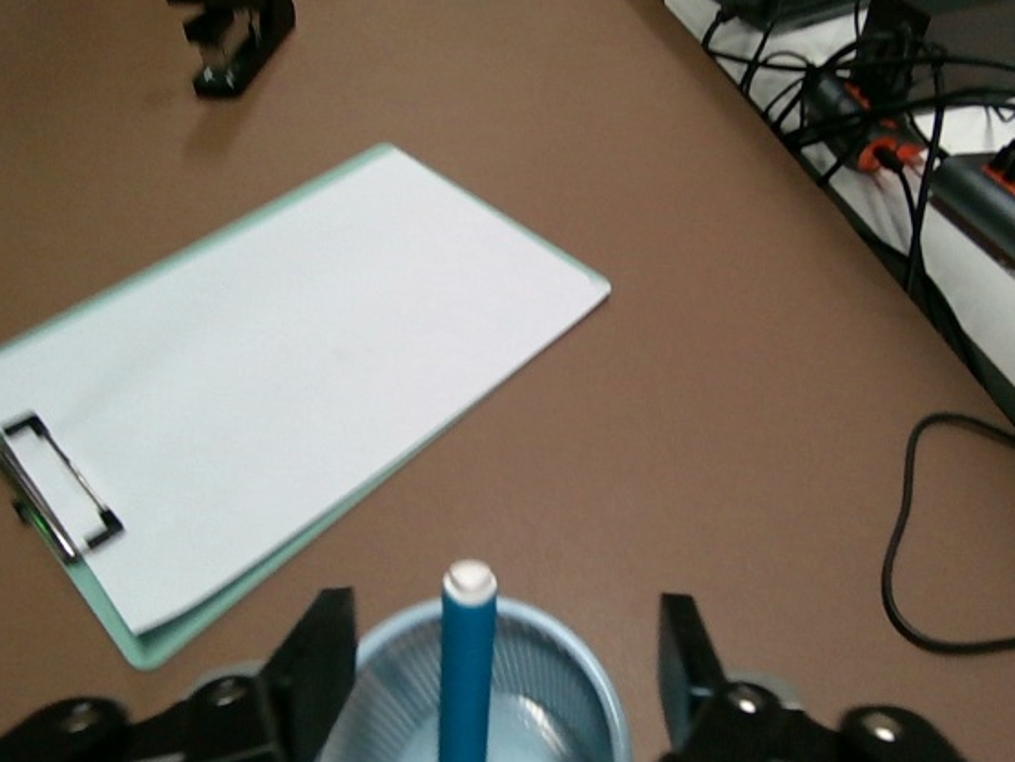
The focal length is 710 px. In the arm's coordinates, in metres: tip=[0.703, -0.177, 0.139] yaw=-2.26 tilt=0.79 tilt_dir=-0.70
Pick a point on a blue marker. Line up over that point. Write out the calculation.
Blue marker: at (470, 583)
Going straight down, the gripper lands at: (526, 742)
Offset right in the picture: about -0.013 m
Offset up in the picture: about 0.019 m
Picture right, in the arm's axes = (cos(yaw), sin(yaw)) = (cos(-2.26), sin(-2.26)) = (-0.636, -0.772)
Picture up, in the arm's axes = (-sin(yaw), cos(yaw)) = (0.772, -0.636)
Move = offset right * picture right + offset up * picture up = -0.013 * (-0.636, -0.772) + 0.019 * (0.772, -0.636) = (0.023, -0.002) m
Target = tip + move = (0.703, -0.177) + (0.023, -0.002) = (0.726, -0.179) m
Length of the move = sqrt(0.023^2 + (-0.002)^2) = 0.023 m
Lined up to begin with (within 0.02 m)? 0.023 >= 0.02, so no
